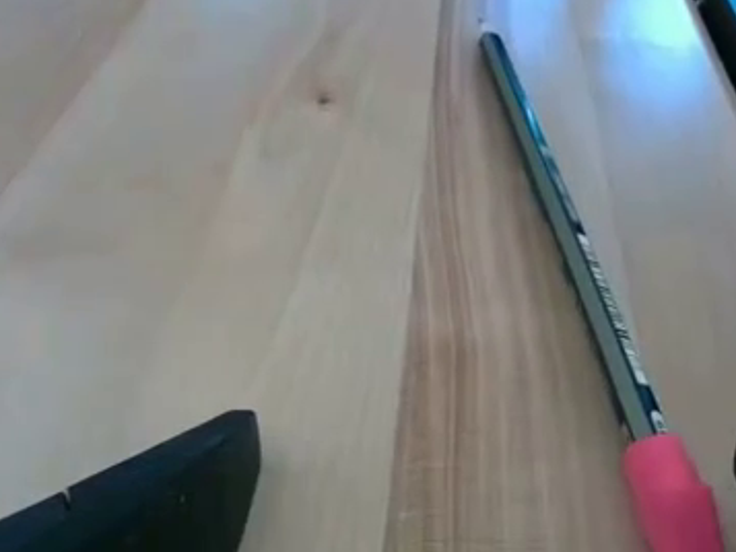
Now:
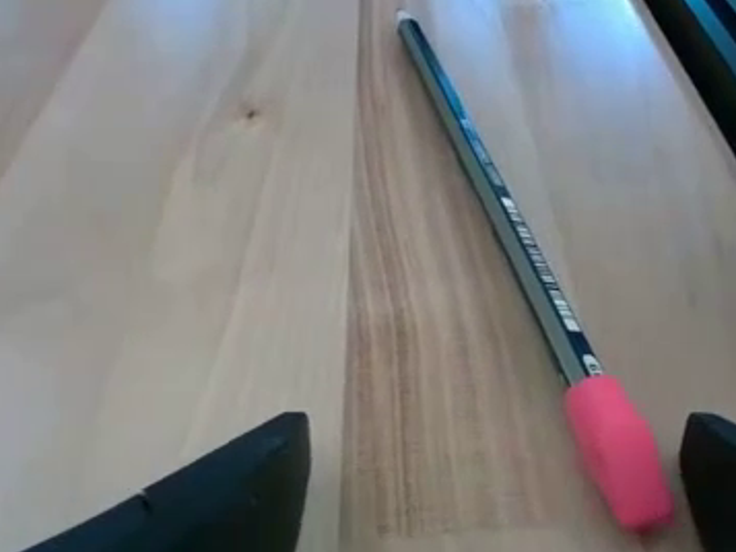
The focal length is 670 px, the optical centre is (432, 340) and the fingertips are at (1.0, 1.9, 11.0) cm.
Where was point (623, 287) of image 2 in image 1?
[689, 347]
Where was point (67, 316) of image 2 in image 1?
[114, 277]
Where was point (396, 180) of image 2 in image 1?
[466, 193]
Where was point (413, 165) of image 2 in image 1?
[484, 181]
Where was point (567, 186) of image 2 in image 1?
[639, 232]
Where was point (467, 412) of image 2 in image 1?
[522, 447]
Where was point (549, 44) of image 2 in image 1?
[628, 84]
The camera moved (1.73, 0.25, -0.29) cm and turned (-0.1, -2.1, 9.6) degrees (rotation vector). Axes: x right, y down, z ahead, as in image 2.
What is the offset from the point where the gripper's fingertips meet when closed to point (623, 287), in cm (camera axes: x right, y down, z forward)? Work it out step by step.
In image 1: (689, 347)
Lens distortion: small
Corrected for the turn = (689, 347) rotated by (0.1, 2.1, -9.6) degrees = (715, 300)
Parallax in x = 715 - 623 = 92 px
Pixels from centre = 715 - 432 = 283 px
Depth = (focal length * move right - pixels from centre * move ahead) / parallax = (670 * 1.73 - 283 * (-0.29)) / 92 = (1159.1 - (-82.07)) / 92 = 1241.17 / 92 = 13.5 cm
Right of the camera = (x - centre x) * depth / focal length = (623 - 432) * 13.5 / 670 = 3.8 cm
Down from the camera = (y - centre y) * depth / focal length = (287 - 340) * 13.5 / 670 = -1.1 cm
Offset = (right, down, depth) - fingertips = (3.8, -1.1, 13.5) - (1.0, 1.9, 11.0) = (2.8, -3.0, 2.5) cm
Between the fingers? no
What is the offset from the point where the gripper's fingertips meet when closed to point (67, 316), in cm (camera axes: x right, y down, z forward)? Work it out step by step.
In image 1: (114, 277)
Lens distortion: small
Corrected for the turn = (114, 277) rotated by (0.1, 2.1, -9.6) degrees = (137, 328)
Parallax in x = 137 - 67 = 70 px
Pixels from centre = 137 - 432 = -295 px
Depth = (focal length * move right - pixels from centre * move ahead) / parallax = (670 * 1.73 - (-295) * (-0.29)) / 70 = (1159.1 - 85.55) / 70 = 1073.55 / 70 = 15.3 cm
Right of the camera = (x - centre x) * depth / focal length = (67 - 432) * 15.3 / 670 = -8.3 cm
Down from the camera = (y - centre y) * depth / focal length = (316 - 340) * 15.3 / 670 = -0.5 cm
Offset = (right, down, depth) - fingertips = (-8.3, -0.5, 15.3) - (1.0, 1.9, 11.0) = (-9.3, -2.4, 4.3) cm
Between the fingers? no
